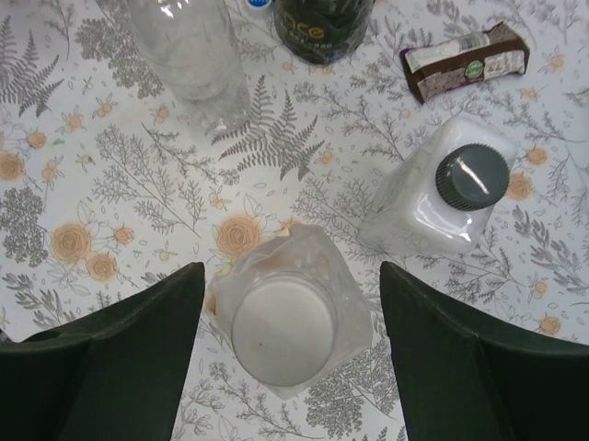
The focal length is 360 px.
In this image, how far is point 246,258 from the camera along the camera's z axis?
188 mm

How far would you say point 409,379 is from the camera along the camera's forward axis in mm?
111

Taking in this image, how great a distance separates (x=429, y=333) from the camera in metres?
0.094

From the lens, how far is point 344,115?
37.7cm

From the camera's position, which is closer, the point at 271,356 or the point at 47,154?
the point at 271,356

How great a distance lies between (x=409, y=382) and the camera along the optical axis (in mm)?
111

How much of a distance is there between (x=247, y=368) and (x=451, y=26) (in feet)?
1.355

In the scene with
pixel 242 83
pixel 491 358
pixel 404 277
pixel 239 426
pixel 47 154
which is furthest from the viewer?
pixel 47 154

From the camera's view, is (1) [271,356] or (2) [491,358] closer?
(2) [491,358]

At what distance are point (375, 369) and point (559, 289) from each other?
0.202 meters

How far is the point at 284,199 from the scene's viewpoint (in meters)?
0.369

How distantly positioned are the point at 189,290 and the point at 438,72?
34.5 cm

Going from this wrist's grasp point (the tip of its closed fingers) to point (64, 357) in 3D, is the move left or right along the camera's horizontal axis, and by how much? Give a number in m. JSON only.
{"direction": "left", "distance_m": 0.037}

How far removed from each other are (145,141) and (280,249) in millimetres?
265

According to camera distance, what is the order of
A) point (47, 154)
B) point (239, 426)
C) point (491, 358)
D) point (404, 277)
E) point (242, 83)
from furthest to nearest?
1. point (47, 154)
2. point (239, 426)
3. point (242, 83)
4. point (404, 277)
5. point (491, 358)

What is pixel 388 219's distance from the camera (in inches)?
9.62

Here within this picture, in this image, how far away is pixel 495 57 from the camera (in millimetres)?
360

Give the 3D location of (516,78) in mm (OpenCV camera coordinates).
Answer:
(236, -155, 380)

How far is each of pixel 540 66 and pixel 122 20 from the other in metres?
0.452

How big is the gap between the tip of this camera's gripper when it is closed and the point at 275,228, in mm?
219

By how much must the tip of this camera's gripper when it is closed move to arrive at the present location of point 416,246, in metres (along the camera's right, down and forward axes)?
(0.086, -0.004, 0.102)

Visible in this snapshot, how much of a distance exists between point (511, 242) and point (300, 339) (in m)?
0.317

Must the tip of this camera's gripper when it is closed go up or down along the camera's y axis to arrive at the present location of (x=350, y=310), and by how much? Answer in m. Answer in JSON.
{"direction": "down", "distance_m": 0.024}

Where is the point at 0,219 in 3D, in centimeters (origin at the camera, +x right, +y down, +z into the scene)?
(-30.4, -0.6, 36.9)

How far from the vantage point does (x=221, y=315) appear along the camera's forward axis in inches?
6.65

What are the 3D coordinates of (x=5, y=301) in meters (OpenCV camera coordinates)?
(-0.292, 0.078, 0.361)
